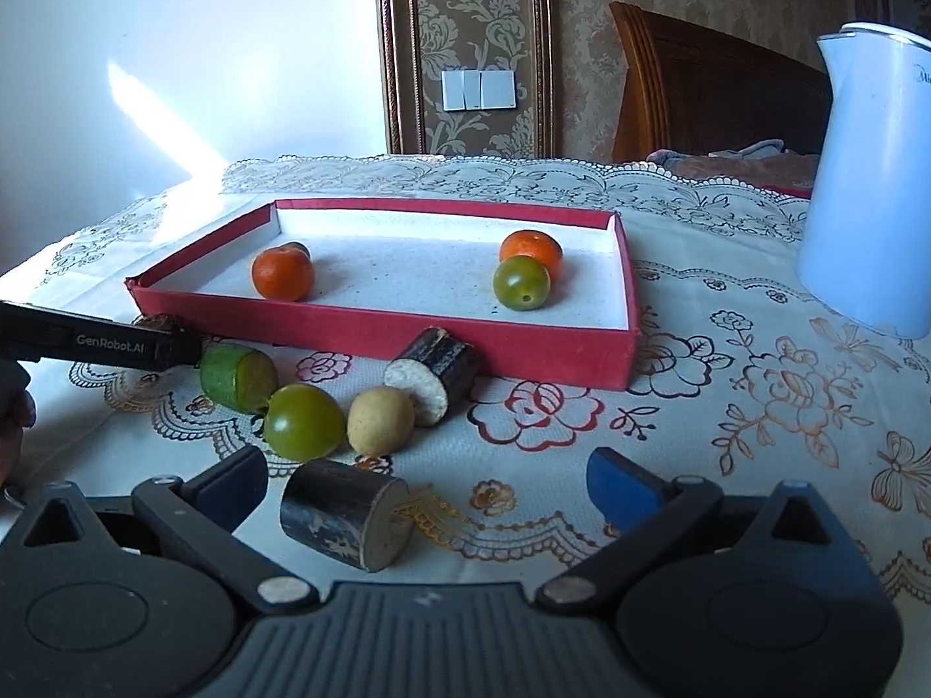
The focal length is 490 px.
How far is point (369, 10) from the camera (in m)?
0.834
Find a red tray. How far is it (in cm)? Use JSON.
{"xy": [399, 266], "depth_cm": 36.8}
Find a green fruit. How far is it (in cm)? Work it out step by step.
Pixel: (304, 426)
Endpoints: (266, 414), (344, 433)
Apparent size = sqrt((344 - 266)^2 + (433 - 414)^2) = 80 px
Physical size ≈ 3.3 cm
Distance = focal length * physical size / apparent size = 490 * 3.3 / 80 = 20.2 cm
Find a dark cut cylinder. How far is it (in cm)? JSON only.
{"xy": [337, 509], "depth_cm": 12.6}
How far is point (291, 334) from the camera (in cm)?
27.0
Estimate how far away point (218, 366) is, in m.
0.222
